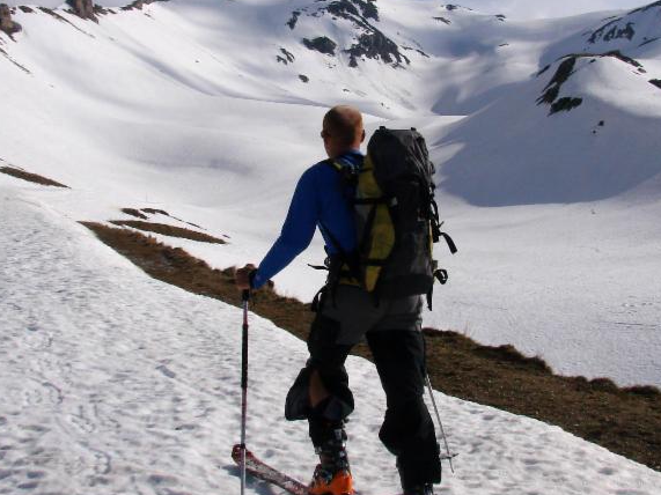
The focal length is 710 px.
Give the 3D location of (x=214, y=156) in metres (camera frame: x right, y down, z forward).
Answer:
(-12.24, -9.66, 74.46)

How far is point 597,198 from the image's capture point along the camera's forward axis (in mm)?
45000

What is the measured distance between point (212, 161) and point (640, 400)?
64.8 m

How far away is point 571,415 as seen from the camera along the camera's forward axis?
10803 millimetres

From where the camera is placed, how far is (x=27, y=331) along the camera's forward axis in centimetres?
1112

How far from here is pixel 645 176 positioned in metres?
44.8

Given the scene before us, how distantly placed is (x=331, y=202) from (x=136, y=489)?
322 centimetres

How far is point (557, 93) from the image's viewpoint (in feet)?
207

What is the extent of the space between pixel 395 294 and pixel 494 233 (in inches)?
1496

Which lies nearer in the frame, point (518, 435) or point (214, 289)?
point (518, 435)

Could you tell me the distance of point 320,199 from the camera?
5.30 meters

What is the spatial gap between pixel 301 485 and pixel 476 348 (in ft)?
31.4

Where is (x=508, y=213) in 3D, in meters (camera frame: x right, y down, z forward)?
(12.06, -2.33, 47.50)

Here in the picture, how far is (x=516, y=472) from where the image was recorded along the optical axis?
7614mm

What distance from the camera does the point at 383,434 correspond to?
209 inches

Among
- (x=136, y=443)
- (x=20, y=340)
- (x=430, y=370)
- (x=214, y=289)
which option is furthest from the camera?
(x=214, y=289)

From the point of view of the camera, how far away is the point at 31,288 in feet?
45.4

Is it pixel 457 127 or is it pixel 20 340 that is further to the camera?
pixel 457 127

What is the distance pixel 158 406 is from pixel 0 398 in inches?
70.8

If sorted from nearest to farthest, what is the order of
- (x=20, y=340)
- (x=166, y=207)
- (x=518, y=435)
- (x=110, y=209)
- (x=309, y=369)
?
1. (x=309, y=369)
2. (x=518, y=435)
3. (x=20, y=340)
4. (x=110, y=209)
5. (x=166, y=207)

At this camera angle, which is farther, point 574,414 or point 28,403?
point 574,414

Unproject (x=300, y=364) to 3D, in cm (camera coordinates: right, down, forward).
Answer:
(-48, 188, 1148)

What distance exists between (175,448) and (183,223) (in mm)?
32656
